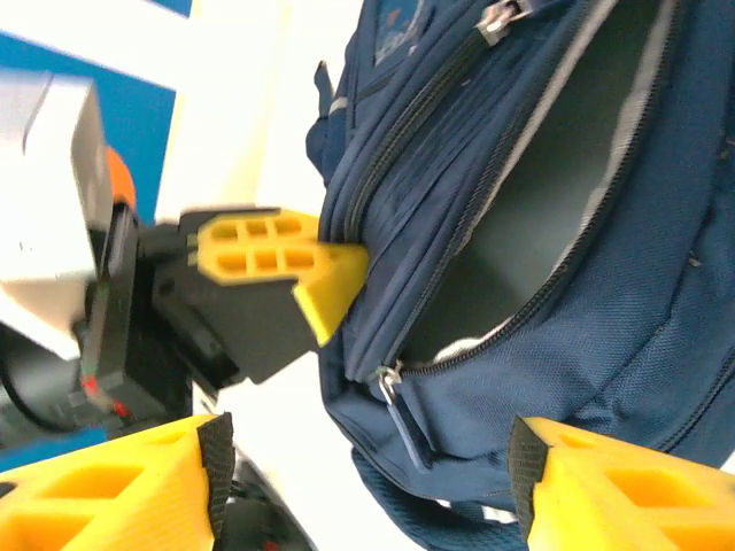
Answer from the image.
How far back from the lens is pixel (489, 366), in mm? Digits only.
144
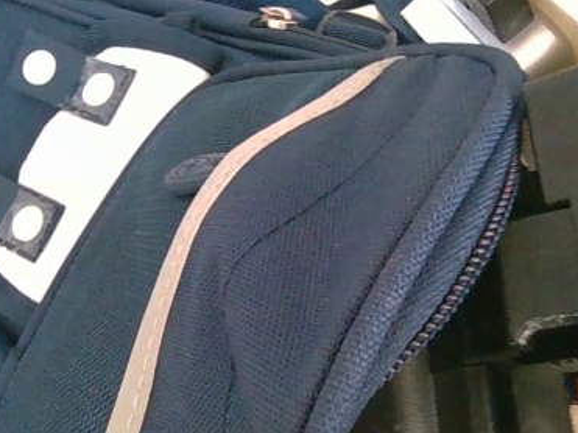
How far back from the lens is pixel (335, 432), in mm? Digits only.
75
